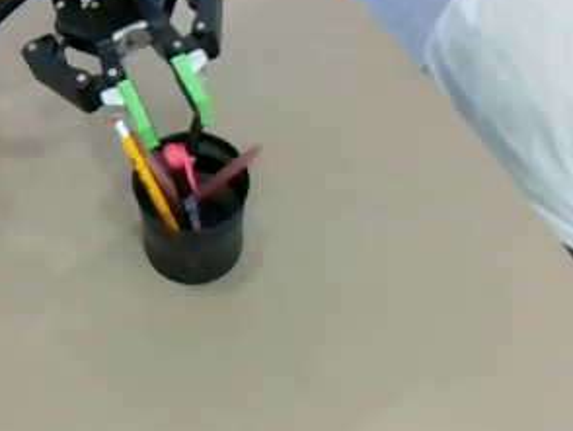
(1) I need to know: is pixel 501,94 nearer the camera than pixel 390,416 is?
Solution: no
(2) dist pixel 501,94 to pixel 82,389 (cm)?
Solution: 50.4 cm
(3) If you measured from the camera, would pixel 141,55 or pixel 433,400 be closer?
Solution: pixel 433,400
